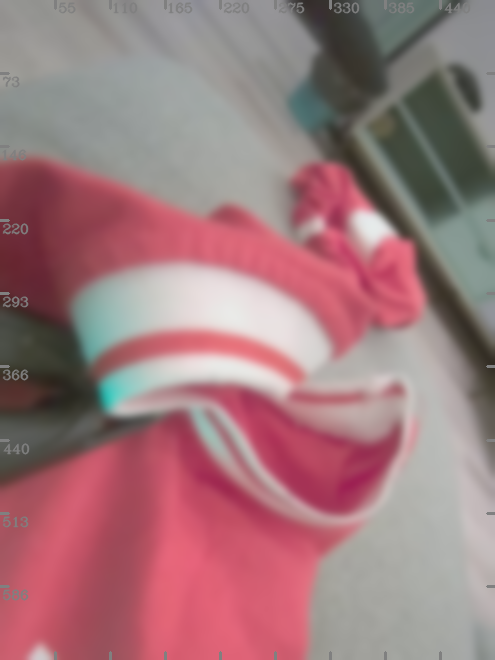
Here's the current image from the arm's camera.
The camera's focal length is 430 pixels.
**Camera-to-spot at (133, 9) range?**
1.21 m

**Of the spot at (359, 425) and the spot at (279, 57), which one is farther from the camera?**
The spot at (279, 57)

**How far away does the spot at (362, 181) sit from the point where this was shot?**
2.07 m

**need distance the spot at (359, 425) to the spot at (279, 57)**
2.38 m

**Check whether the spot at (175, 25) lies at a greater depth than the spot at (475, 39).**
No

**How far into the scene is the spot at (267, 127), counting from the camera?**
1.61 m

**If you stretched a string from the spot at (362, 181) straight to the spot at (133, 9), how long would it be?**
1.19 m

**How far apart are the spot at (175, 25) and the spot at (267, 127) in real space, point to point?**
0.42 m

